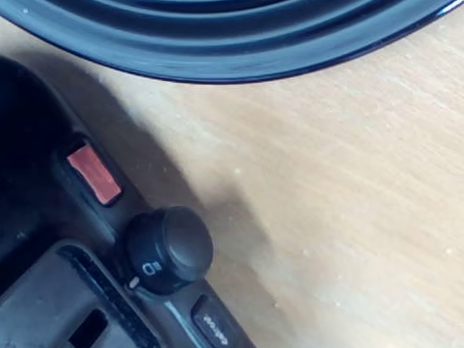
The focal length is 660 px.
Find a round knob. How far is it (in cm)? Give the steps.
Location: (170, 250)
Opposite edges: (129, 264), (208, 231)
Apparent size = √((208 − 129)² + (264 − 231)²) = 86 px
Real size ≈ 3.7 cm
Depth = focal length × real size / apparent size = 660 × 3.7 / 86 = 28.4 cm
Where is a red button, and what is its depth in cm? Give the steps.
Location: (92, 174)
Opposite edges: (76, 149), (113, 198)
Apparent size = √((113 − 76)² + (198 − 149)²) = 61 px
Real size ≈ 2.6 cm
Depth = focal length × real size / apparent size = 660 × 2.6 / 61 = 28.1 cm
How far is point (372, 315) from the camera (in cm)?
32.7
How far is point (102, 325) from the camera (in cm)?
26.1
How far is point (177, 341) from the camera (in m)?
0.285
